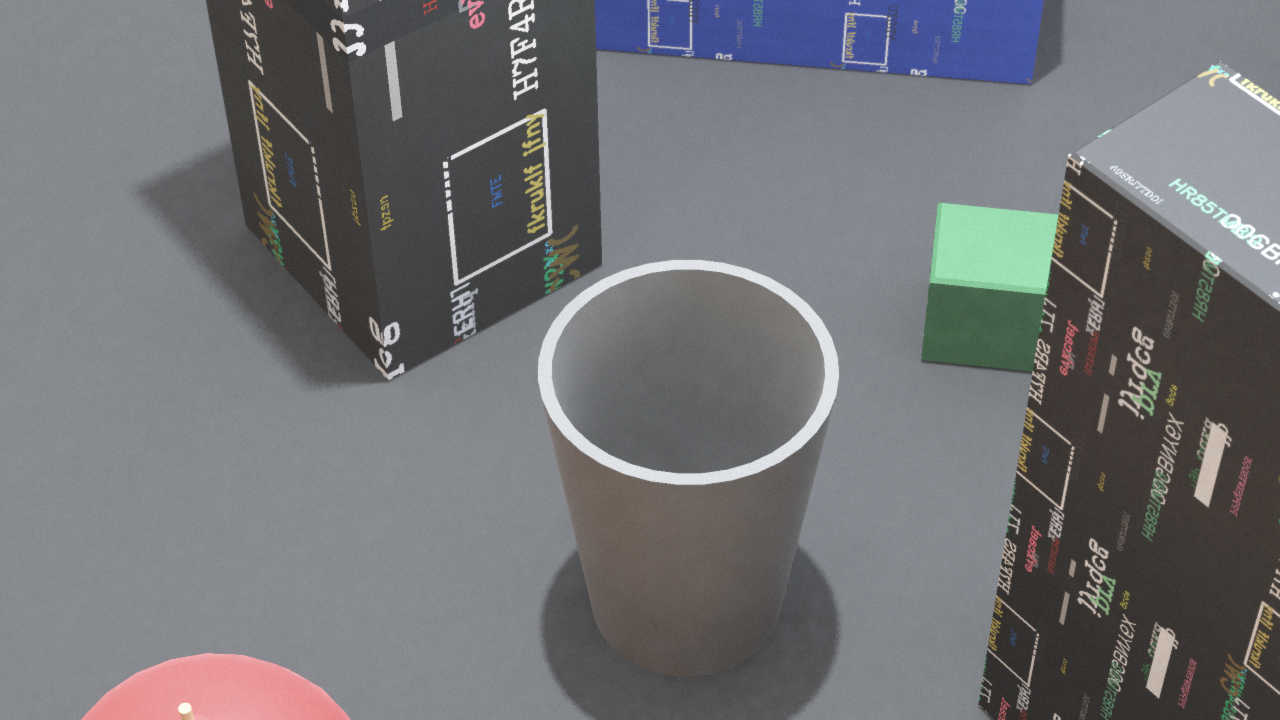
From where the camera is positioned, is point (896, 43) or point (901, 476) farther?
point (896, 43)

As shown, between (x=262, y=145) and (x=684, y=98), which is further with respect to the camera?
(x=684, y=98)

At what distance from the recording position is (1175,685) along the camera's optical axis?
510mm

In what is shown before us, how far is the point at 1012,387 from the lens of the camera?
2.131 feet

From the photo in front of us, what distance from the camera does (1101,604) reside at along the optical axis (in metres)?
0.518

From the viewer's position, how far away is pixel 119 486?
0.630 metres

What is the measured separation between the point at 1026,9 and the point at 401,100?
0.678ft

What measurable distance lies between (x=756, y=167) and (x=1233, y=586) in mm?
262

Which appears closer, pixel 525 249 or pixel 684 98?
pixel 525 249

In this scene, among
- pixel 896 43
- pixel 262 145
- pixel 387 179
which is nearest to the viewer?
pixel 387 179

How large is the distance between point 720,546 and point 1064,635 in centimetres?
7.6

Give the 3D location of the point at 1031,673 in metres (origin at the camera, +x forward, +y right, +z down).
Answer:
(0.555, 0.087, 0.070)

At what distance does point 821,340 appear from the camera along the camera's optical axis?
0.548 m

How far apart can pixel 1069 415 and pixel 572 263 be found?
209mm

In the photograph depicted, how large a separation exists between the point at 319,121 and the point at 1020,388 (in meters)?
0.194

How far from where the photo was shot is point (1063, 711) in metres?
0.552

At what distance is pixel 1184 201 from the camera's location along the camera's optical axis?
44.3cm

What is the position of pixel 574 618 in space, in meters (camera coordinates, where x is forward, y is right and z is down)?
(0.601, -0.016, 0.062)

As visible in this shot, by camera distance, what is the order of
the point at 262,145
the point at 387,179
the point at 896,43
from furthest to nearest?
1. the point at 896,43
2. the point at 262,145
3. the point at 387,179

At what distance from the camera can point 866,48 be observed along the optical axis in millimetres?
725

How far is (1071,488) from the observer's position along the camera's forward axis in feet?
1.658

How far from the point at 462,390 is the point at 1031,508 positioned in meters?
0.183

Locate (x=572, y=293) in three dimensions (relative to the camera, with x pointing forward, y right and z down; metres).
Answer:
(0.673, -0.018, -0.018)
